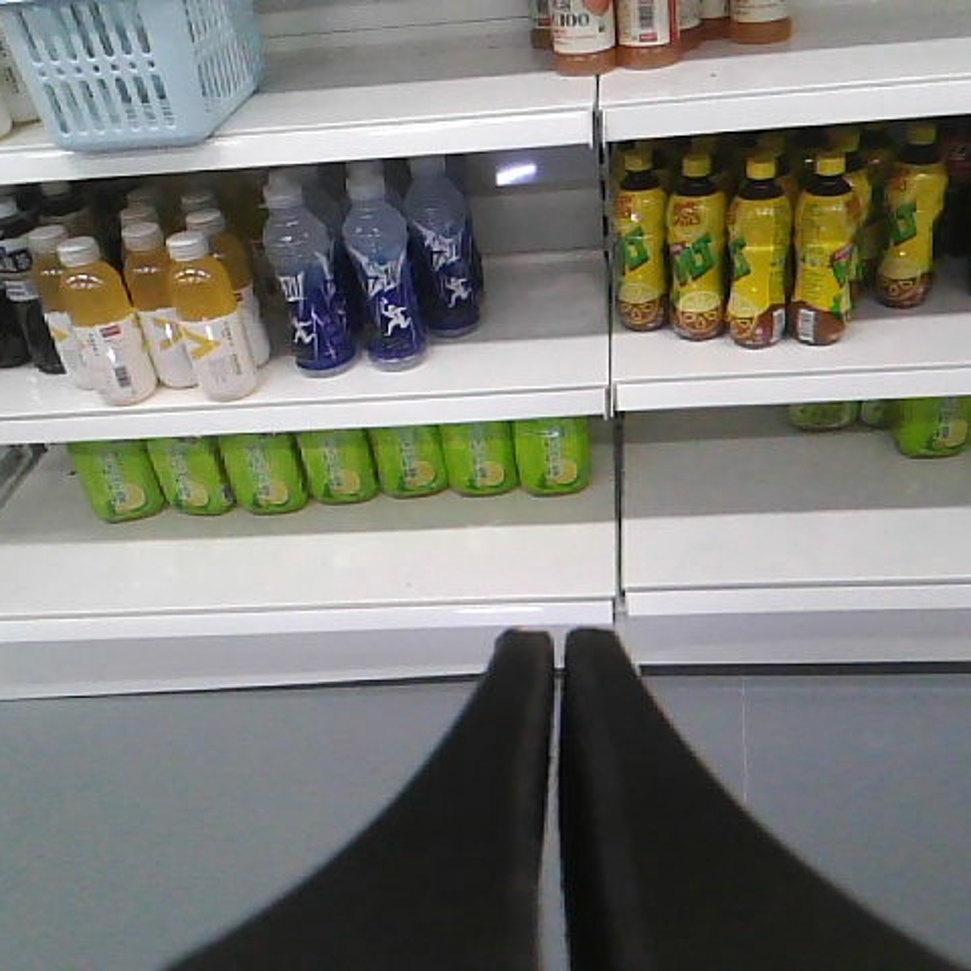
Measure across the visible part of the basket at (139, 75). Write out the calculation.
Physical span: about 23.5 cm
Edges: (25, 75), (259, 75)
Span in pixels = 259 - 25 = 234 px
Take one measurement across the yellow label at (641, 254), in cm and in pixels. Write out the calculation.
Physical span: about 16.4 cm
Edges: (641, 191), (641, 328)
Span in pixels = 328 - 191 = 137 px
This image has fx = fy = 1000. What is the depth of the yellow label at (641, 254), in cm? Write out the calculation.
Distance from the camera = focal length * physical span / span in pixels = 1000 * 16.4 / 137 = 119.7 cm
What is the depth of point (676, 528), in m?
1.28
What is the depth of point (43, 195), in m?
1.17
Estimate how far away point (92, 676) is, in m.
1.32
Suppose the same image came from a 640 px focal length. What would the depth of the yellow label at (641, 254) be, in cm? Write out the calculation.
Distance from the camera = focal length * physical span / span in pixels = 640 * 16.4 / 137 = 76.6 cm
